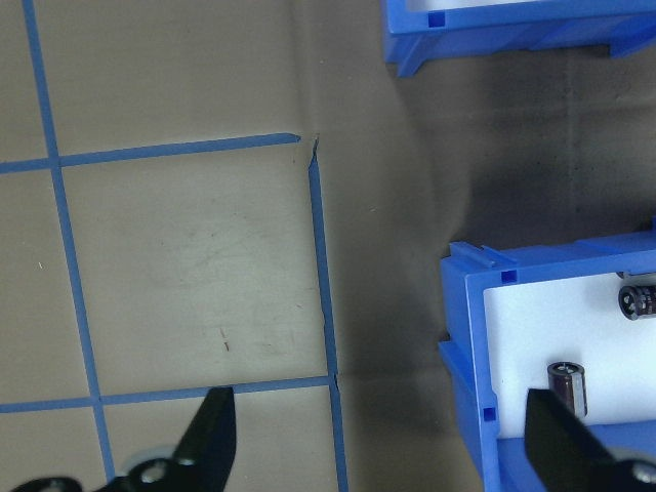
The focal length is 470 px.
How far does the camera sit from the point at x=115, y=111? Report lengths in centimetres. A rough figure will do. 43 centimetres
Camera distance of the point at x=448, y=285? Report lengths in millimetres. 435 millimetres
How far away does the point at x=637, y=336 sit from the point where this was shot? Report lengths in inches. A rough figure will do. 18 inches
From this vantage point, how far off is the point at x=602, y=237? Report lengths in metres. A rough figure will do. 0.44 metres
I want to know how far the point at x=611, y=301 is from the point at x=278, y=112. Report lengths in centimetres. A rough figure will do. 35 centimetres
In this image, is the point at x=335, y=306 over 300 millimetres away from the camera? Yes
